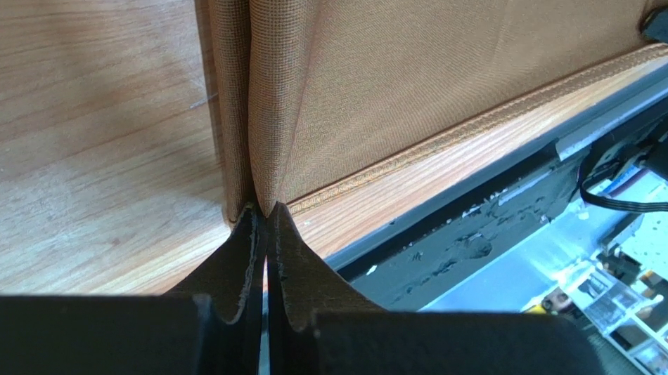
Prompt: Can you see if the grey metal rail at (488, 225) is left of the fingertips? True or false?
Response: False.

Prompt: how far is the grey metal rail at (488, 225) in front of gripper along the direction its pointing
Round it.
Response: 0.09 metres.

